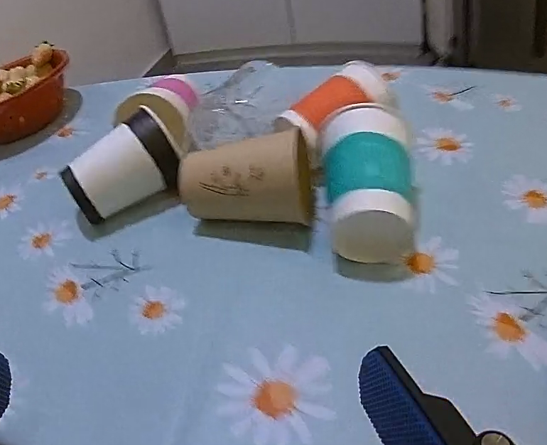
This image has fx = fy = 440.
**Question:** what is distance of point column 97, row 314 to the camera
Round it.
**Answer:** Point column 97, row 314 sits about 0.28 m away.

**Question:** what is distance of point column 363, row 91 to the camera
Round it.
**Answer:** Point column 363, row 91 sits about 0.34 m away.

**Question:** what is distance of point column 241, row 116 to the camera
Round it.
**Answer:** Point column 241, row 116 sits about 0.35 m away.

